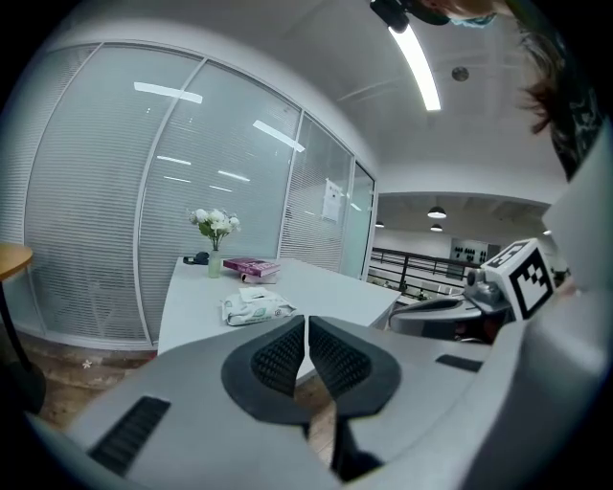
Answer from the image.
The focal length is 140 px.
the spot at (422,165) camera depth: 207.2 centimetres
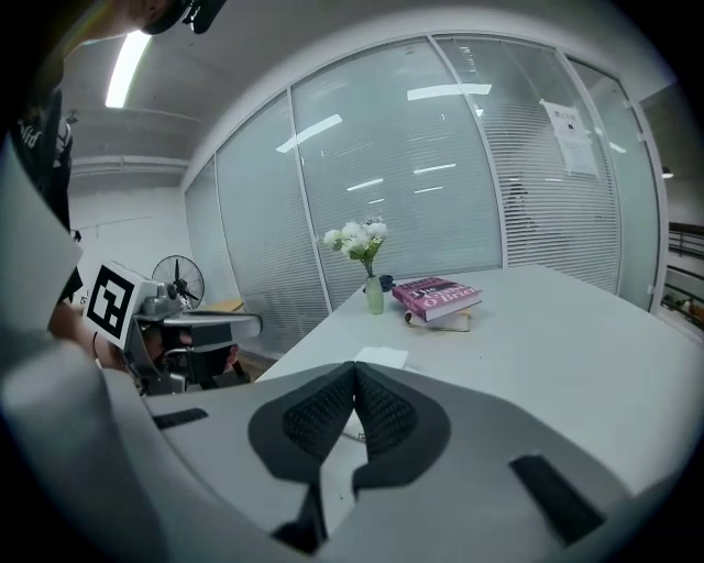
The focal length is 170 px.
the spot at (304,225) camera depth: 108.5 centimetres
